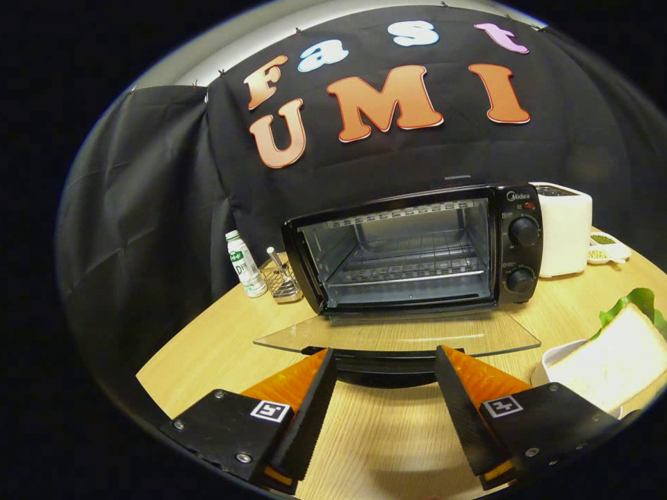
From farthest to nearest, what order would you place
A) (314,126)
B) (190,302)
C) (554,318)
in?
(190,302) > (314,126) > (554,318)

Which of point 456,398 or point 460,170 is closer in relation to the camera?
point 456,398

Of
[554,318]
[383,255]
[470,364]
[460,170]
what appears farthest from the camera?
[460,170]

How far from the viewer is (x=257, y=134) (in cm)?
79.0

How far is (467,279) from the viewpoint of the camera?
0.276m

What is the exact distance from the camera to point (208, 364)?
0.349m

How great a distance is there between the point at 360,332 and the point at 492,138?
2.254ft

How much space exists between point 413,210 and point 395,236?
24.4 centimetres

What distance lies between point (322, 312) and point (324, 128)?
2.209ft

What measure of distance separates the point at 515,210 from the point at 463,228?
232 mm

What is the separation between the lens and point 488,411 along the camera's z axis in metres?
0.046

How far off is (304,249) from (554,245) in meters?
0.371

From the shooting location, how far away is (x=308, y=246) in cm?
31.4

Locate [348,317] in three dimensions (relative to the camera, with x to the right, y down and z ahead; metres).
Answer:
(0.019, 0.111, 0.317)

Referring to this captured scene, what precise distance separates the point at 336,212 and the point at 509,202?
0.647ft

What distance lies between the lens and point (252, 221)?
0.982 m

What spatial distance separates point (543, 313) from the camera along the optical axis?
0.192 metres

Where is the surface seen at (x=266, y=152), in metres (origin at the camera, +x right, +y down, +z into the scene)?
(-0.288, -0.442, 0.810)

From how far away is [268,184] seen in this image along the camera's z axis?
866 millimetres

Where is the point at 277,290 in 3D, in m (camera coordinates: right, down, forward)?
(-0.124, 0.098, 0.479)

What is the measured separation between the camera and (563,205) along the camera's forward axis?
0.619 feet

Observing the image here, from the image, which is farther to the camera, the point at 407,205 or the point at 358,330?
the point at 358,330

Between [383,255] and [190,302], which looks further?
[190,302]
